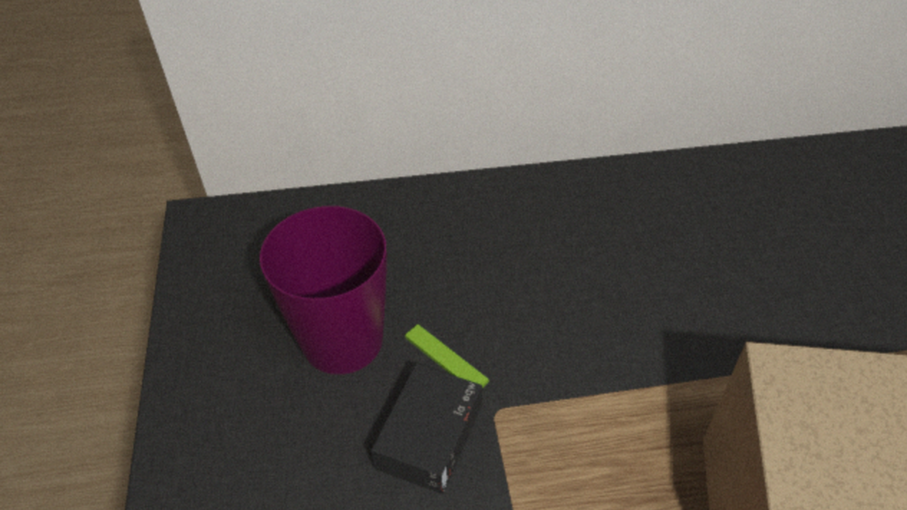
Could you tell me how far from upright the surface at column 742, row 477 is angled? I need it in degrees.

0

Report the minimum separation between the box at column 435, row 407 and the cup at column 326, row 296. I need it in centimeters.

3

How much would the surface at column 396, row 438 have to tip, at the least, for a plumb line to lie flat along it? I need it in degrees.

90

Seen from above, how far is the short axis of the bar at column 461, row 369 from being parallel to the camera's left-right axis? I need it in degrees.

45

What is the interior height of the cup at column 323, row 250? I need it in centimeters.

9

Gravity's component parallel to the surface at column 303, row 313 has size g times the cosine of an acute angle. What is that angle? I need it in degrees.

5

